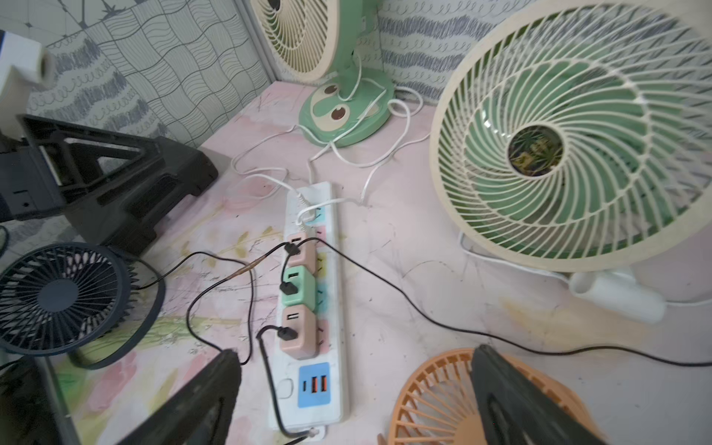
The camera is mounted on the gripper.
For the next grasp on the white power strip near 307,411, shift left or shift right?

left

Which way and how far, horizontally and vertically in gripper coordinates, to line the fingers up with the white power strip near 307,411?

4.5 cm left and 17.8 cm down.

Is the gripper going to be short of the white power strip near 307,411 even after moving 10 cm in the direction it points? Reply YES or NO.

NO.

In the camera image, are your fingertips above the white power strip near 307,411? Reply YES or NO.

YES.

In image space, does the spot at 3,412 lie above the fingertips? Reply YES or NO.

NO.

